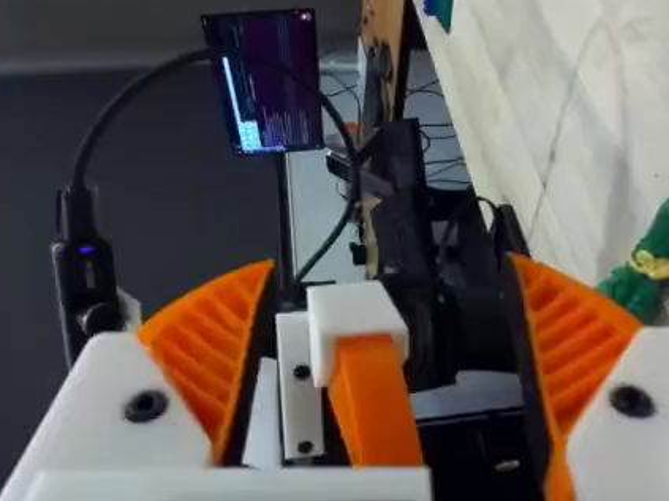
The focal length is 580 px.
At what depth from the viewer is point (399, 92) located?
158.0 cm

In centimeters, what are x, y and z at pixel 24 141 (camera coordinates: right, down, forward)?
(-173.8, -61.6, 336.9)

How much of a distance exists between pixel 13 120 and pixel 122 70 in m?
0.722

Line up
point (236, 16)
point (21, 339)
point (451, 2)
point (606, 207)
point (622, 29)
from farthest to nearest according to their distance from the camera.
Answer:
point (21, 339), point (236, 16), point (451, 2), point (606, 207), point (622, 29)

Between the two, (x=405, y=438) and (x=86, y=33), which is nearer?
(x=405, y=438)

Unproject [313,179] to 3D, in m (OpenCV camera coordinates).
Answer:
(-0.103, -0.367, 2.982)

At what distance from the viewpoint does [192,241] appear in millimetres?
2930

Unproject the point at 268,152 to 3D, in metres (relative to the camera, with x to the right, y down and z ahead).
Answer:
(-0.276, -0.413, 2.451)

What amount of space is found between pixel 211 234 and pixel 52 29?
5.625 ft

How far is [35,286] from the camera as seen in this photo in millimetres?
2781

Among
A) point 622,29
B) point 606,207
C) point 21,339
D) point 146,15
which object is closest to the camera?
point 622,29

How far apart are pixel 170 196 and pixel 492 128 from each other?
277.5 cm

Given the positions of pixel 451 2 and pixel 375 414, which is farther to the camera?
pixel 451 2

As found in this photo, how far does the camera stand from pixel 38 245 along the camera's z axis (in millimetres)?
2934

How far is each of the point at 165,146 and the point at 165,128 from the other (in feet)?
0.490

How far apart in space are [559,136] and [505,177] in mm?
113

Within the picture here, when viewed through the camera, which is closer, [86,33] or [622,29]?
[622,29]

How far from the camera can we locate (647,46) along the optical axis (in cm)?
28.0

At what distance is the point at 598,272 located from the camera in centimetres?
35.0

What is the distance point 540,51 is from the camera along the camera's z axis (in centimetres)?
40.7

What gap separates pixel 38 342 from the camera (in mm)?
2603

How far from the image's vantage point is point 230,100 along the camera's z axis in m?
2.256

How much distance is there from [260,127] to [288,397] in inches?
85.24
